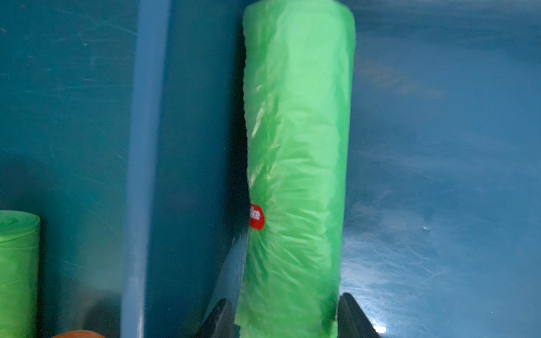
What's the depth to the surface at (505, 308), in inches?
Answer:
About 4.5 inches
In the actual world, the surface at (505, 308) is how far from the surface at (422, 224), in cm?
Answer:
About 6.2 centimeters
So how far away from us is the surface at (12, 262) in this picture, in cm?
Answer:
About 13.0 centimeters
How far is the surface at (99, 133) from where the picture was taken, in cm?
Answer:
About 13.8 centimeters
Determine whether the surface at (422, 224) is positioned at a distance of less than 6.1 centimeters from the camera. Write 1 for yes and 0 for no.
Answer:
0
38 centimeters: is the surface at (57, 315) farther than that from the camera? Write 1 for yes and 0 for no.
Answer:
0
